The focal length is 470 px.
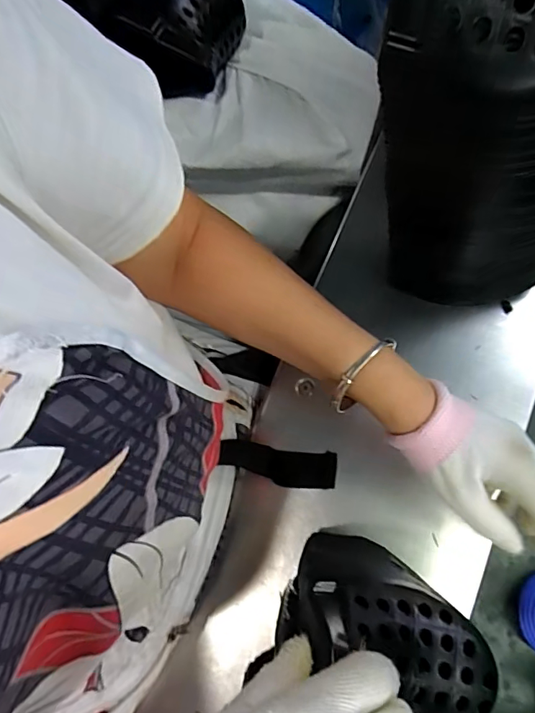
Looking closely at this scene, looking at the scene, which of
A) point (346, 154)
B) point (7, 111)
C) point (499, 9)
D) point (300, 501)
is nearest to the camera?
point (7, 111)

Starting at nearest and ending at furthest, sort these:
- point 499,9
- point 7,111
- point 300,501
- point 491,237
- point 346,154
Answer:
point 7,111 → point 499,9 → point 491,237 → point 300,501 → point 346,154

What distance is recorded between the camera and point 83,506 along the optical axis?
210 mm

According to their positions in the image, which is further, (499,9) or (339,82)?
(339,82)

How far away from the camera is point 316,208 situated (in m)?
0.601

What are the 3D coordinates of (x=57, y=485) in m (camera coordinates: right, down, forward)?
(-0.078, 0.052, 0.197)

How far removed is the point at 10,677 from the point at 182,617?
6.29 inches

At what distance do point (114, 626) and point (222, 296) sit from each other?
8.08 inches

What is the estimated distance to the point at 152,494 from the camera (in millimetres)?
245

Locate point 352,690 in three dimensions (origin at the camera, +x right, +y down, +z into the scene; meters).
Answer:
(0.034, 0.133, 0.170)

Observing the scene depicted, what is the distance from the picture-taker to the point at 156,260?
12.48 inches

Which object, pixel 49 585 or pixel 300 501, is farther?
pixel 300 501

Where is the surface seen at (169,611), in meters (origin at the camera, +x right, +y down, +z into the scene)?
(-0.068, 0.188, 0.346)

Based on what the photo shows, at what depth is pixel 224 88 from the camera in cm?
55.0

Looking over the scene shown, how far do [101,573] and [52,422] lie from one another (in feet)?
0.308

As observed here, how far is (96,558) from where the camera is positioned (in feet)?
0.748

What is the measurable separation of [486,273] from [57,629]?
37.9 cm

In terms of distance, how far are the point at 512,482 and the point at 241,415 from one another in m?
0.238

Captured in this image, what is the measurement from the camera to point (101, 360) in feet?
0.635

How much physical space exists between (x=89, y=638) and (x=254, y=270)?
0.231 meters

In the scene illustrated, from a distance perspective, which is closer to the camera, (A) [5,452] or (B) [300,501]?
(A) [5,452]

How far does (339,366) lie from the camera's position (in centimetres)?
30.9

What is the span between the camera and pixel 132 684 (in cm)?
33.5
